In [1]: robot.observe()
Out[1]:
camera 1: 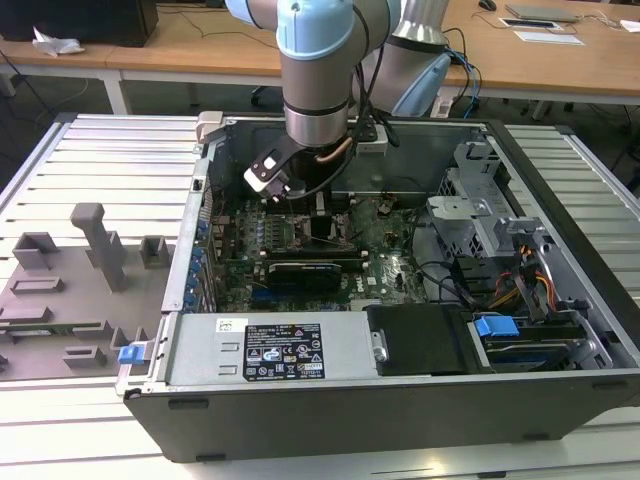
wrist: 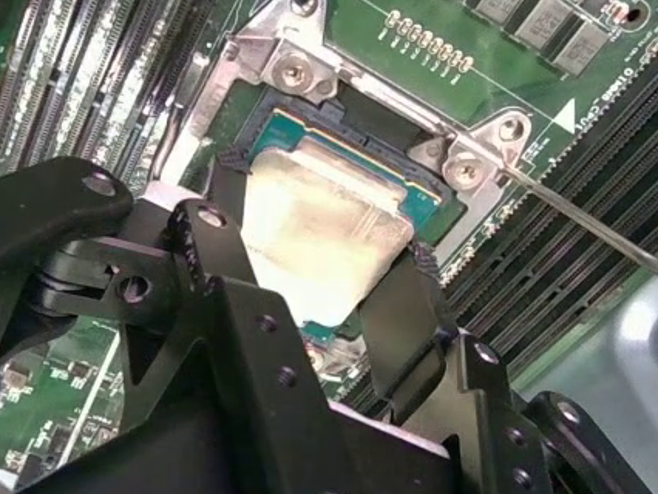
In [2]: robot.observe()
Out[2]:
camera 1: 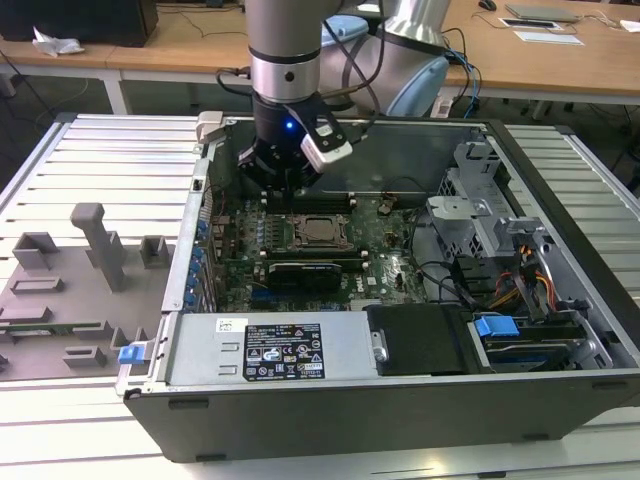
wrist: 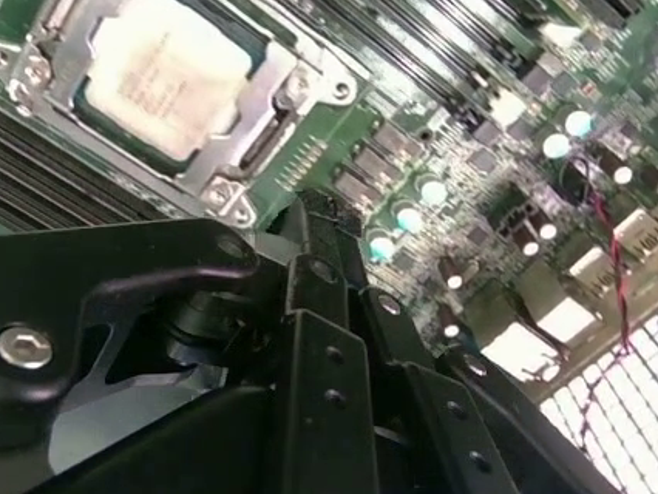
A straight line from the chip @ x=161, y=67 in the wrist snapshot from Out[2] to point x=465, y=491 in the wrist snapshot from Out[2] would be 15 centimetres long.
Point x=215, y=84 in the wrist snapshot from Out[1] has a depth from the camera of 13 centimetres.
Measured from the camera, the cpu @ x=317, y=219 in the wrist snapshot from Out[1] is 14 centimetres away.
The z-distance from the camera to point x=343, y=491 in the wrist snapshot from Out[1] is 7 centimetres.
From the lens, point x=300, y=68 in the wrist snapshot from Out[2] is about 19 centimetres away.
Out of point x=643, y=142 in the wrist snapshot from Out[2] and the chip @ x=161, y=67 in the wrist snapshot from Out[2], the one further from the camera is point x=643, y=142 in the wrist snapshot from Out[2].
